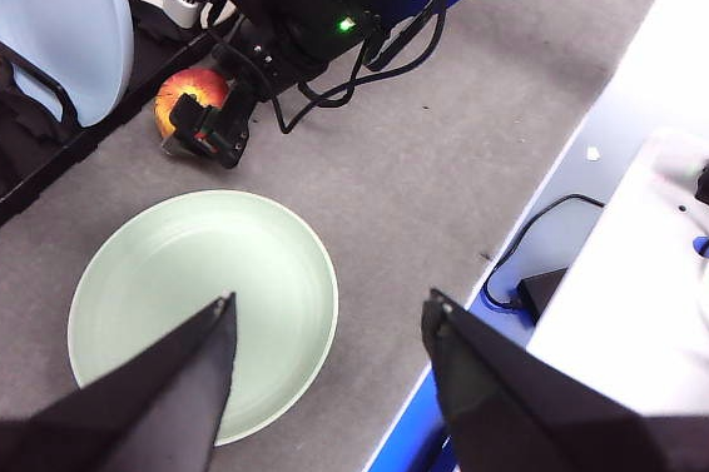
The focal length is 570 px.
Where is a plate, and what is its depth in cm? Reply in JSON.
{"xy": [201, 247], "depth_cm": 47.7}
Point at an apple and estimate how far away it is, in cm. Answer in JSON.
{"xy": [203, 84], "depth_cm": 48.9}
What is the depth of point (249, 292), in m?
0.46
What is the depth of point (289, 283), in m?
0.46
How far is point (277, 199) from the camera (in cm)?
50.6
